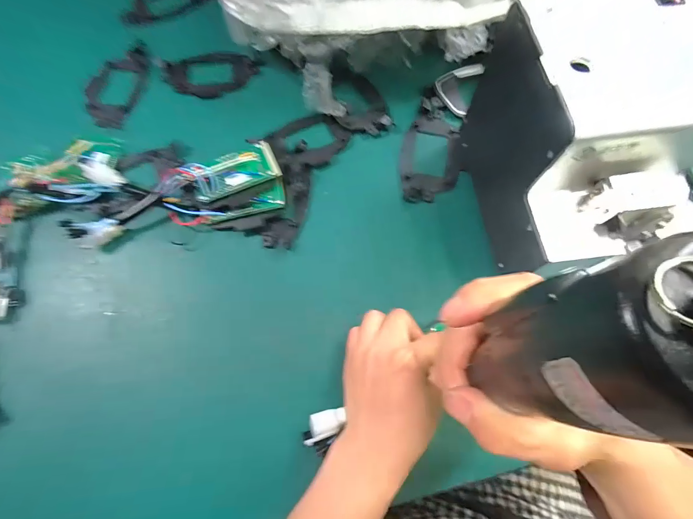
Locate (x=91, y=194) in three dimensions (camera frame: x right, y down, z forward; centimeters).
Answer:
(-24.8, -6.3, 32.9)

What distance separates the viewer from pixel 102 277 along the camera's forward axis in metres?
0.317

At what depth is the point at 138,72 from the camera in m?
0.412

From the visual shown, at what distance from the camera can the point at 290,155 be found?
35.1 cm

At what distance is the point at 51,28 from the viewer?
0.592 metres

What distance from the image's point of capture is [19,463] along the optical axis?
14.10 inches

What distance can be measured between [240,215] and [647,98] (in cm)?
34.3

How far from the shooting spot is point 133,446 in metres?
0.392

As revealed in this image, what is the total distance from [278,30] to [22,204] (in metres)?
0.315

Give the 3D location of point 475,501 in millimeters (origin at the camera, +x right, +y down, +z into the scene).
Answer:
(149, 281, 392)

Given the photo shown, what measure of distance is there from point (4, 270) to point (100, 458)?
0.209 meters

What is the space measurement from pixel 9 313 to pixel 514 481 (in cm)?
54.6

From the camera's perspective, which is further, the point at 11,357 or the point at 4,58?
the point at 4,58

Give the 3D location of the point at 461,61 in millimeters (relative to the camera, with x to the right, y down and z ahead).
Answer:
(114, -196, 334)

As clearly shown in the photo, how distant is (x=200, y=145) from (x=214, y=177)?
0.085 m

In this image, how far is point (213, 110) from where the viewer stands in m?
0.394

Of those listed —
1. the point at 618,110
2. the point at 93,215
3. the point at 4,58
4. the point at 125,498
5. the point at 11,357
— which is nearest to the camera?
the point at 618,110

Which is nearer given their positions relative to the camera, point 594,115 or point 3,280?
point 594,115

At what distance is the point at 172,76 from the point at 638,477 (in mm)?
541

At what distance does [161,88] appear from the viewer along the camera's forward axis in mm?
403

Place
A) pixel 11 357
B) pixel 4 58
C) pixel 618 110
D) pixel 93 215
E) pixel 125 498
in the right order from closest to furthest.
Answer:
pixel 618 110
pixel 11 357
pixel 93 215
pixel 125 498
pixel 4 58

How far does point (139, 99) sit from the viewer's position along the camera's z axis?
0.398m

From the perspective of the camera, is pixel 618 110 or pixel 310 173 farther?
pixel 310 173
